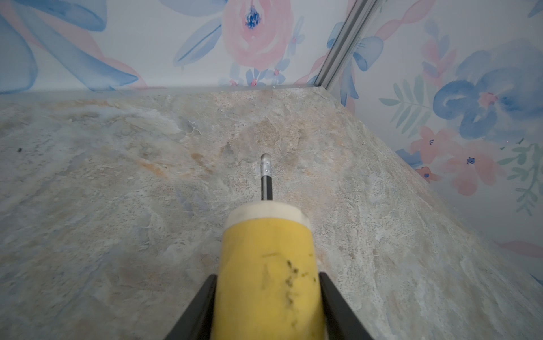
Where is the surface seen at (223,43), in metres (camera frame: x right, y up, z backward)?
(-0.066, 0.182, -0.286)

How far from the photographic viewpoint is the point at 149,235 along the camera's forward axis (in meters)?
0.144

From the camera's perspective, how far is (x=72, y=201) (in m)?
0.139

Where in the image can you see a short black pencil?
[266, 176]

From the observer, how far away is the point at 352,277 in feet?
0.605

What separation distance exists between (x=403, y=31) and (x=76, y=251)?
554 mm

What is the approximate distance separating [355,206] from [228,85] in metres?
0.273

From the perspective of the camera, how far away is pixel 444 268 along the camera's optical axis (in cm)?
23.9

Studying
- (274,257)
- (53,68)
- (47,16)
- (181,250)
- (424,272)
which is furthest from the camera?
(424,272)

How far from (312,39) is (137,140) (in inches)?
14.68

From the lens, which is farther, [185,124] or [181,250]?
[185,124]

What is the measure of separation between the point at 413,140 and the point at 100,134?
0.524 metres

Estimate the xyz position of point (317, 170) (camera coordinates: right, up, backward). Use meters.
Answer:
(0.070, 0.004, -0.266)

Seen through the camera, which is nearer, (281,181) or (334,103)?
(281,181)

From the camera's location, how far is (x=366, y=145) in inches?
14.20

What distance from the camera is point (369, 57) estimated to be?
424 mm

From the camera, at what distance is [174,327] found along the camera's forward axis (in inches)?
2.43

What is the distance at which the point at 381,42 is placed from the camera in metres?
0.400
